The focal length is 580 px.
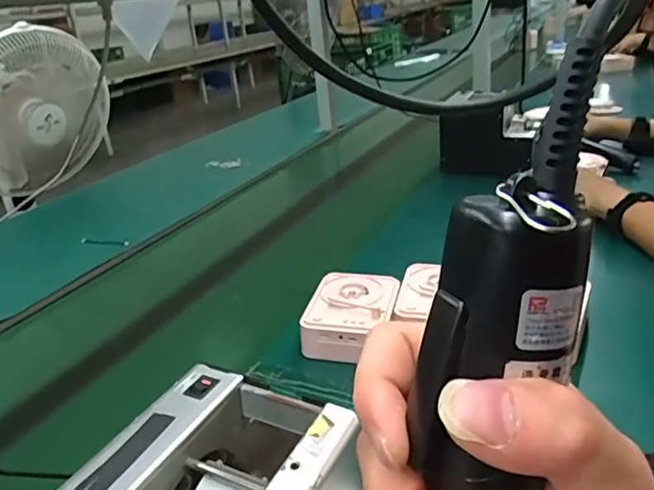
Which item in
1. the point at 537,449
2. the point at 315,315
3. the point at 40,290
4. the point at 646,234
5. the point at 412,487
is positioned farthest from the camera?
the point at 40,290

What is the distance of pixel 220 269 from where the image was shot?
950mm

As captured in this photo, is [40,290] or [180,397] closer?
[180,397]

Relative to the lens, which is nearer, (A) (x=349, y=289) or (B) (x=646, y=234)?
(A) (x=349, y=289)

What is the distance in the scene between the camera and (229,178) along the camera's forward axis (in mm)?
1384

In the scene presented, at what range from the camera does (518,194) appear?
0.15 meters

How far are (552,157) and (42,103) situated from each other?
135.9cm

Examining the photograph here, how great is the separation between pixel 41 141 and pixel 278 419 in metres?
1.14

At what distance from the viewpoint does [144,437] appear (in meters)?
0.33

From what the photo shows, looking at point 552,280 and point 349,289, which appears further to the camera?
point 349,289

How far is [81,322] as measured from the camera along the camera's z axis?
872 mm

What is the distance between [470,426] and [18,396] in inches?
32.77

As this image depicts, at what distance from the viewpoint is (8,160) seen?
135.6 centimetres

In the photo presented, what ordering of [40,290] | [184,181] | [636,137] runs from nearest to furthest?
[40,290]
[636,137]
[184,181]

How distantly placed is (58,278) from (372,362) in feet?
3.51

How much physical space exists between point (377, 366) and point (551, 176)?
0.08 metres

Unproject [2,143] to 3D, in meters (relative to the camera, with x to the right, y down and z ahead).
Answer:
(-0.749, -0.234, 1.331)

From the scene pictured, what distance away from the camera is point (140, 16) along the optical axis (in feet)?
3.16

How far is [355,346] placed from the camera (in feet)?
2.02

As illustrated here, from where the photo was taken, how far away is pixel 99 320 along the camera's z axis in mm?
890

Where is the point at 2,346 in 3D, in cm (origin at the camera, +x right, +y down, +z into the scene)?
(-45.0, 14.1, 79.7)

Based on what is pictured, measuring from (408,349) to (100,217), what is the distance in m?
1.23

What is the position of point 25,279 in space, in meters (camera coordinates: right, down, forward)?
(-0.568, 0.065, 1.084)
